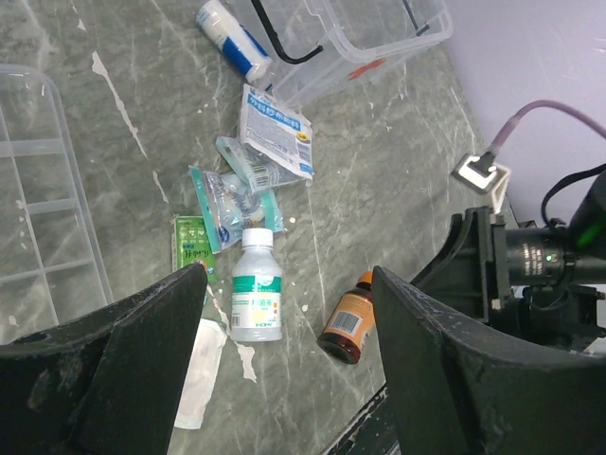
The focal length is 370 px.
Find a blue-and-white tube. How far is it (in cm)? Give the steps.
Pixel: (220, 26)
Opposite edges: (221, 50), (244, 29)
Apparent size = sqrt((244 - 221)^2 + (50 - 29)^2) = 31 px
Actual size: about 3.1 cm
Distance = focal length * actual size / apparent size = 370 * 3.1 / 31 = 37.0 cm
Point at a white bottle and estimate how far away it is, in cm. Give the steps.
Pixel: (258, 272)
Opposite edges: (256, 228), (256, 340)
Apparent size = 340 - 228 = 112 px
Actual size: about 9.8 cm
Distance = focal length * actual size / apparent size = 370 * 9.8 / 112 = 32.4 cm
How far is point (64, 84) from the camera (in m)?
0.300
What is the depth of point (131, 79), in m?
0.333
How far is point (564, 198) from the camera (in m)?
0.686
